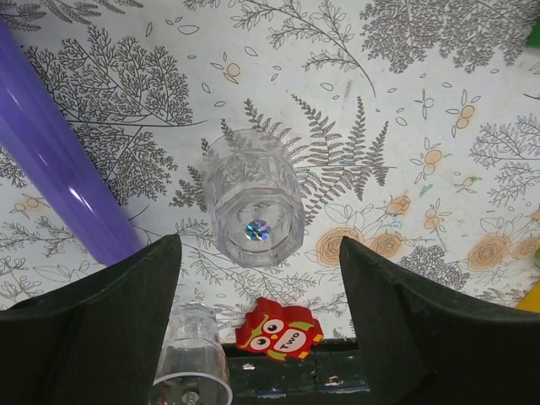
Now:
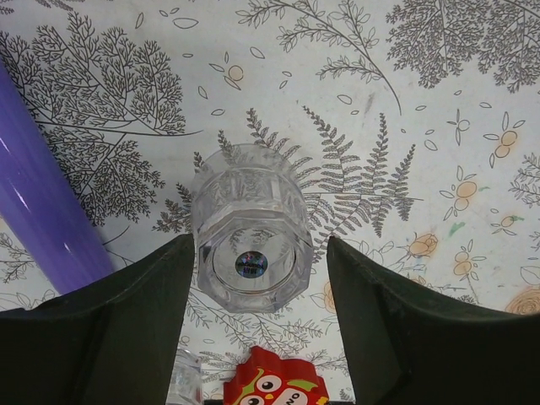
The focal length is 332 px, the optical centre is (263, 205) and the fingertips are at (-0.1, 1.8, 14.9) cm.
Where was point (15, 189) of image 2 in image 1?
[57, 179]
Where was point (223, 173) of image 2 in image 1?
[228, 157]
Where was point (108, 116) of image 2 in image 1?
[126, 113]
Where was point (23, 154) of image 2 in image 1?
[59, 148]
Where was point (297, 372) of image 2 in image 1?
[296, 316]
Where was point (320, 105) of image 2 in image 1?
[306, 92]
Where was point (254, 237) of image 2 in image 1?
[257, 208]
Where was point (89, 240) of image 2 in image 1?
[118, 217]
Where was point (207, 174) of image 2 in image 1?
[213, 156]
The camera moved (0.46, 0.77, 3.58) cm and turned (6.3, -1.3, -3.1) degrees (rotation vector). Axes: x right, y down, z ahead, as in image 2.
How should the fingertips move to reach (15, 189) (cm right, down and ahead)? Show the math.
Same point in image 1: (57, 179)
Lens distortion: small
With the camera's turn undone = (57, 179) rotated by (-6.3, 1.3, 3.1) degrees = (69, 205)
Parallax in x = 69 − 15 = 54 px
Pixels from centre = 69 − 263 = -194 px
Depth = (focal length × move right − pixels from centre × move ahead) / parallax = (332 × 0.46 − (-194) × 3.58) / 54 = (152.72 − (-694.52)) / 54 = 847.24 / 54 = 15.7 cm
Right of the camera ≈ -11.9 cm
Down from the camera ≈ -0.8 cm
From the fingertips = (right, down, depth) − fingertips = (-11.9, -0.8, 15.7) − (-0.1, 1.8, 14.9) = (-11.8, -2.6, 0.8) cm
Between the fingers? no
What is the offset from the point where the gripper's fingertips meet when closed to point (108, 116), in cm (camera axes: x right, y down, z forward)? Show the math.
Same point in image 1: (126, 113)
Lens distortion: small
With the camera's turn undone = (126, 113) rotated by (-6.3, 1.3, 3.1) degrees = (142, 145)
Parallax in x = 142 − 108 = 34 px
Pixels from centre = 142 − 263 = -121 px
Depth = (focal length × move right − pixels from centre × move ahead) / parallax = (332 × 0.46 − (-121) × 3.58) / 34 = (152.72 − (-433.18)) / 34 = 585.9 / 34 = 17.2 cm
Right of the camera = (x − centre x) × depth / focal length = (108 − 263) × 17.2 / 332 = -8.0 cm
Down from the camera = (y − centre y) × depth / focal length = (116 − 205) × 17.2 / 332 = -4.6 cm
From the fingertips = (right, down, depth) − fingertips = (-8.0, -4.6, 17.2) − (-0.1, 1.8, 14.9) = (-7.9, -6.4, 2.3) cm
Between the fingers? no
